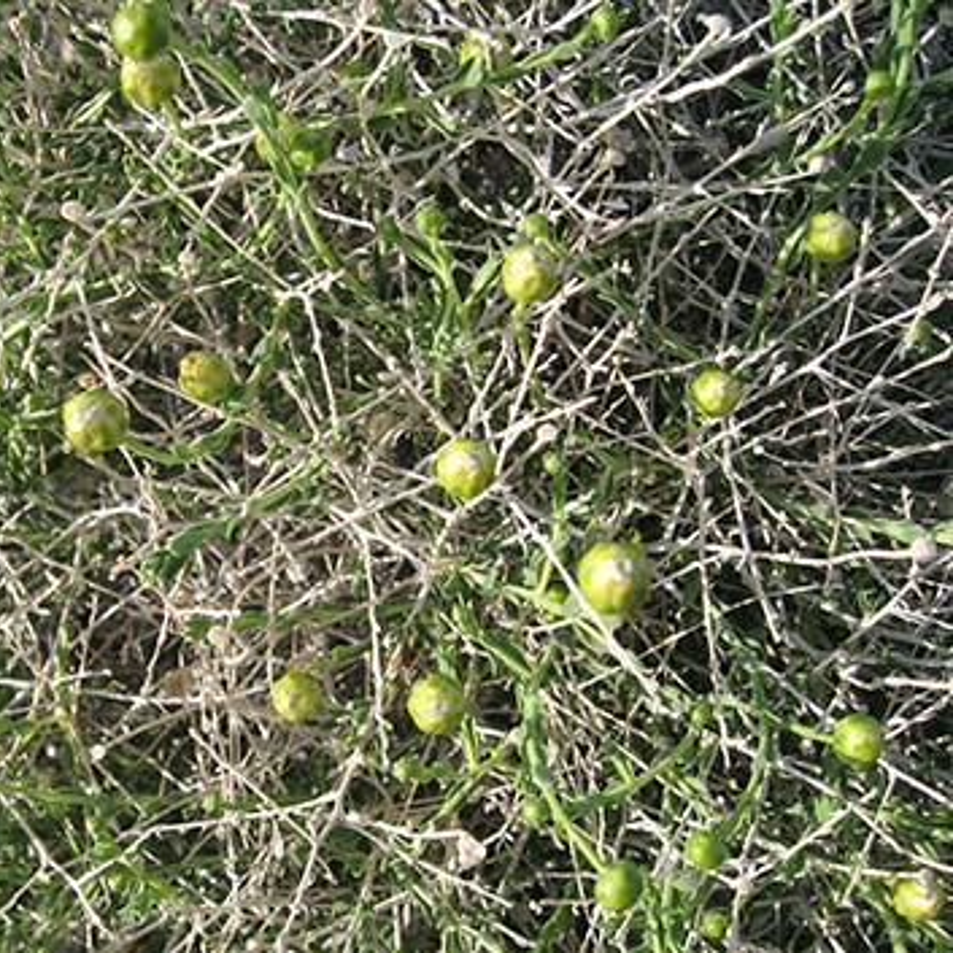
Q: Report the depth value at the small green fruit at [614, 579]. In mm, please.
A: 389 millimeters.
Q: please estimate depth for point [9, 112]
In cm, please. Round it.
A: 50 centimeters.
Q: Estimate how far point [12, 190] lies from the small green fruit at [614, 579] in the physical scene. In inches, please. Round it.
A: 6 inches.
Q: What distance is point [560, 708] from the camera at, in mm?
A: 476 millimeters.
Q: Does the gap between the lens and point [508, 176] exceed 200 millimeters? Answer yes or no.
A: Yes.
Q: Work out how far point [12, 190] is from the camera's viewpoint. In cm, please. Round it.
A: 47 centimeters.
